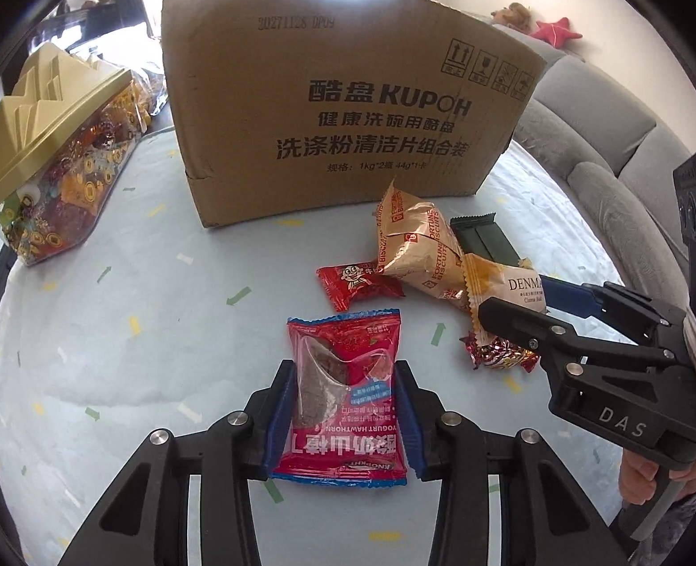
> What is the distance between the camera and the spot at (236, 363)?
Approximately 12.3 cm
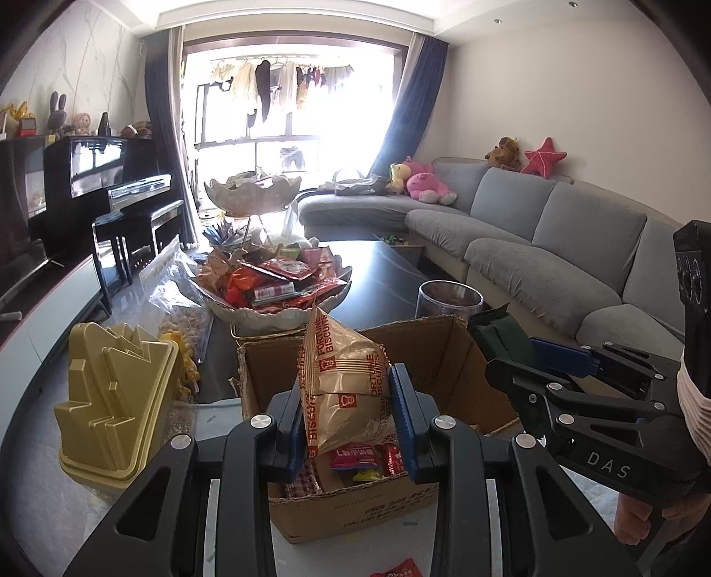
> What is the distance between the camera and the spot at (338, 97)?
Approximately 265.7 cm
